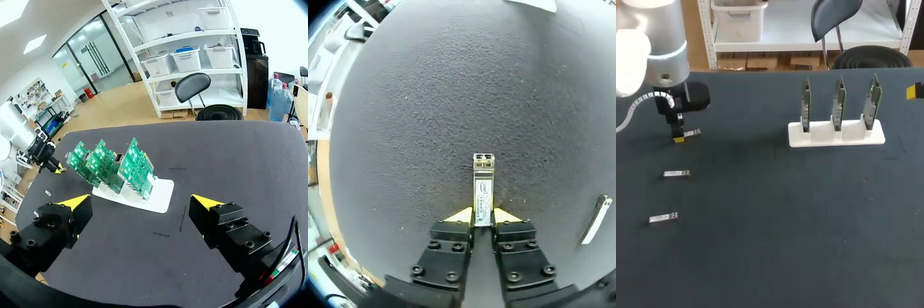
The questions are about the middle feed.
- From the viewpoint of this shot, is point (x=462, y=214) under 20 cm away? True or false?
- True
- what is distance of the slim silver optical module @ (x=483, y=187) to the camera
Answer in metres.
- 0.09 m
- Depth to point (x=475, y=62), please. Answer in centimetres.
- 10 cm
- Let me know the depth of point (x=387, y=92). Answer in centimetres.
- 11 cm
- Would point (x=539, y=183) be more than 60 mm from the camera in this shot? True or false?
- True
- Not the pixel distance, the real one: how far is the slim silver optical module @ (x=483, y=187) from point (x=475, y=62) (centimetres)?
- 10 cm
